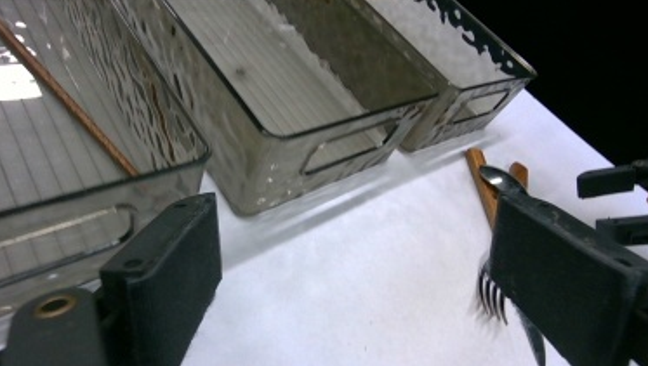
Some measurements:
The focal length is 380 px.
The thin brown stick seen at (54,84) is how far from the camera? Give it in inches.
9.6 in.
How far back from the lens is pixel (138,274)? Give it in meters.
0.063 m.
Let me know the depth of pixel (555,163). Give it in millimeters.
436 mm.
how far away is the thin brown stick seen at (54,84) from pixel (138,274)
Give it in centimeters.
24.3 cm.
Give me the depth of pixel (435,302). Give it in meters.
0.253 m.
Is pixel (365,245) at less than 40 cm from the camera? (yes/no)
Yes.
